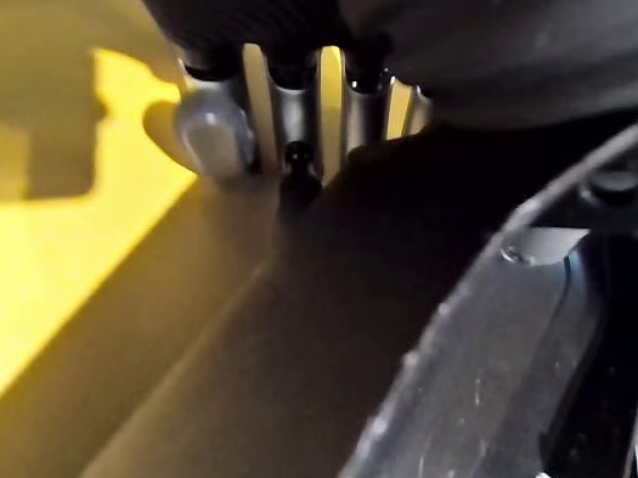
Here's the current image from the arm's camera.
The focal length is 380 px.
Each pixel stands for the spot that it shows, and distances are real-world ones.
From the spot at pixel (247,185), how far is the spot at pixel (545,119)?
about 9.5 cm
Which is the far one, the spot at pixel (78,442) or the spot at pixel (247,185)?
the spot at pixel (247,185)
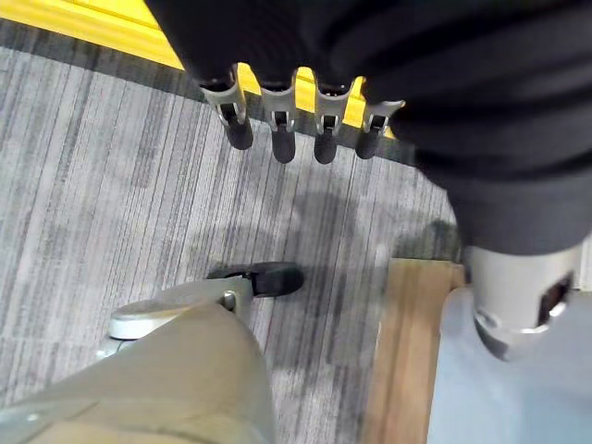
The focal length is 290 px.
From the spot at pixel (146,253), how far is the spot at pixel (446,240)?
about 63.3 cm
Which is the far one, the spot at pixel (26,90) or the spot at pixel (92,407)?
the spot at pixel (26,90)
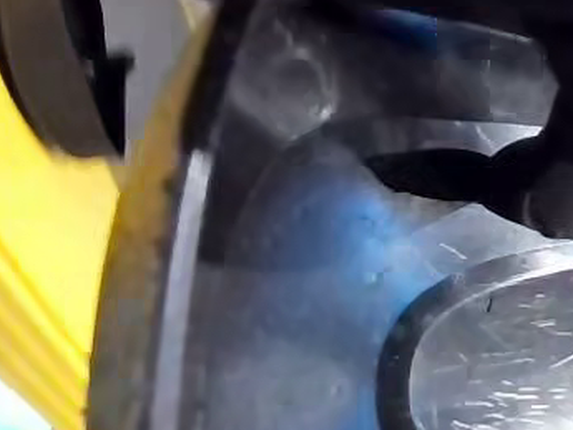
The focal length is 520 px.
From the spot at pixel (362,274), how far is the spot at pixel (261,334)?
about 3.0 cm
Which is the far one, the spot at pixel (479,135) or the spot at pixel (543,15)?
the spot at pixel (479,135)
